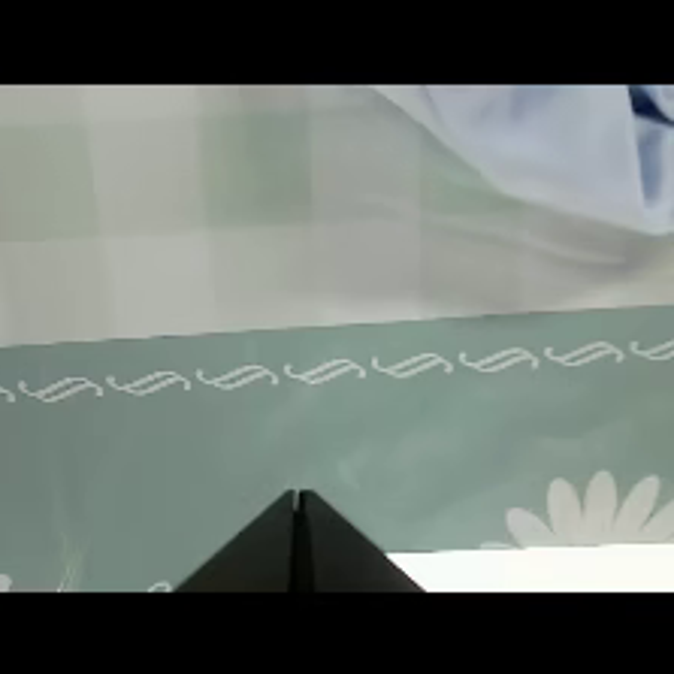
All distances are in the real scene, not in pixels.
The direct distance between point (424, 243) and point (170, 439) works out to 0.13 m.
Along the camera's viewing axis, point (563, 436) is 0.31 m out.
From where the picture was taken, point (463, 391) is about 0.30 m away.
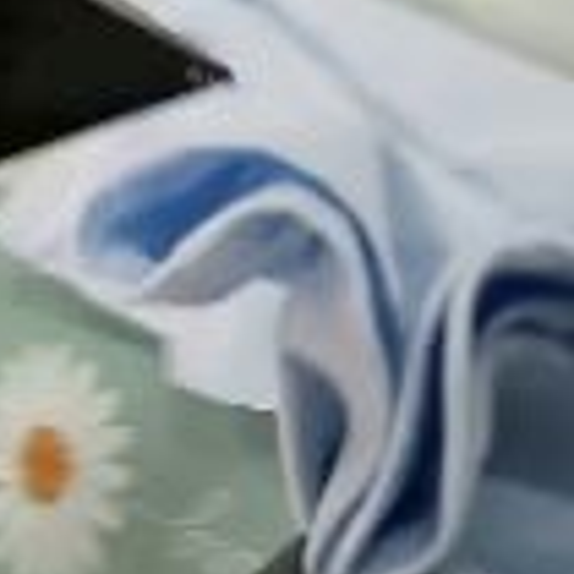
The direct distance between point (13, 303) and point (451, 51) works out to 0.28 m.
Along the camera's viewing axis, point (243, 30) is 0.56 m out.
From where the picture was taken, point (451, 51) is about 0.50 m away.
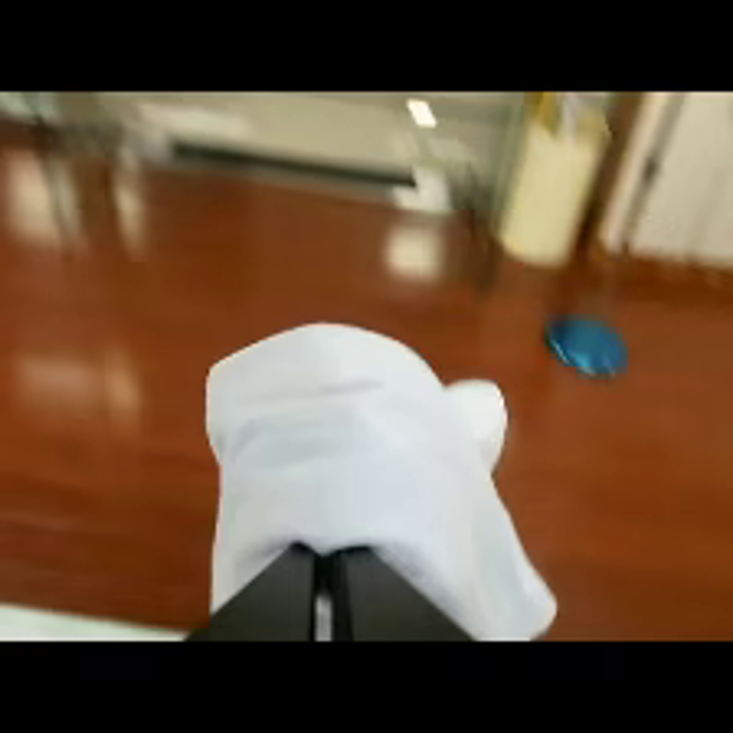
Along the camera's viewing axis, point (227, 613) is 0.14 m out.
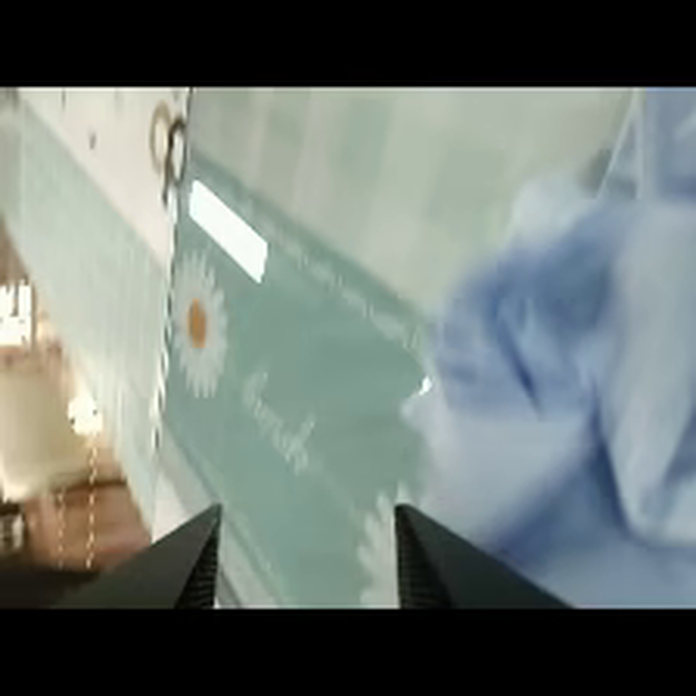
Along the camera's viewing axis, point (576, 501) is 0.26 m out.
